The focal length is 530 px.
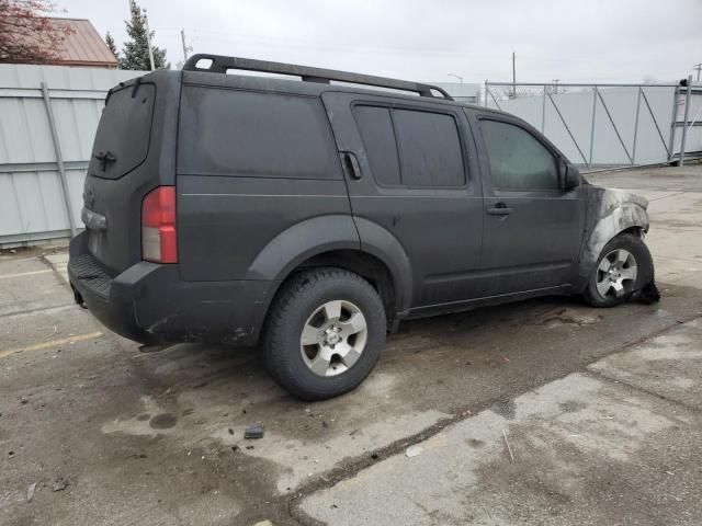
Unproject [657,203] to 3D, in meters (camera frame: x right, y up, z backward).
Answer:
(6.65, 1.30, -11.48)

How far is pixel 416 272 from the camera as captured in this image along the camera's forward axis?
352 cm

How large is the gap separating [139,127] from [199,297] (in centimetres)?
98

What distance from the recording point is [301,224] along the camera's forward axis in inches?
118

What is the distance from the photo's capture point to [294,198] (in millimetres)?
2975

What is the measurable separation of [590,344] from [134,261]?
10.9 ft

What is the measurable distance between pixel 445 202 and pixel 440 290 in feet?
2.03

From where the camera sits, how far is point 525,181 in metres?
4.09

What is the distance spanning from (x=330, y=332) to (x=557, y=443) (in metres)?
1.38

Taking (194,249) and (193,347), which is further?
(193,347)

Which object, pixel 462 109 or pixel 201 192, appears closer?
pixel 201 192

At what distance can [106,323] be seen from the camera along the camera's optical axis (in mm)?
2936

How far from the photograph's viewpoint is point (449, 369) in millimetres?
3697

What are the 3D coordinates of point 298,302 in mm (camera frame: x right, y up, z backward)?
(-295, -227, -2996)

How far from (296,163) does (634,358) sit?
9.02 ft

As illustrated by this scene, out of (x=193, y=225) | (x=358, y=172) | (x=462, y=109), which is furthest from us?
(x=462, y=109)

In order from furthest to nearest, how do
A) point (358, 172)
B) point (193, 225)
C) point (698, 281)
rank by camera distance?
point (698, 281)
point (358, 172)
point (193, 225)

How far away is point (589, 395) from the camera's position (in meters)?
3.27

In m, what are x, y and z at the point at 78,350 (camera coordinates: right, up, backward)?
(-2.20, -0.71, -4.28)

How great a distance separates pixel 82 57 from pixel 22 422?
2547 centimetres

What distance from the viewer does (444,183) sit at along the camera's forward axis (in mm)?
3627

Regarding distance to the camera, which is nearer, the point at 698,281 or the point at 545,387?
the point at 545,387

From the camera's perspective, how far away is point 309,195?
3.03 meters
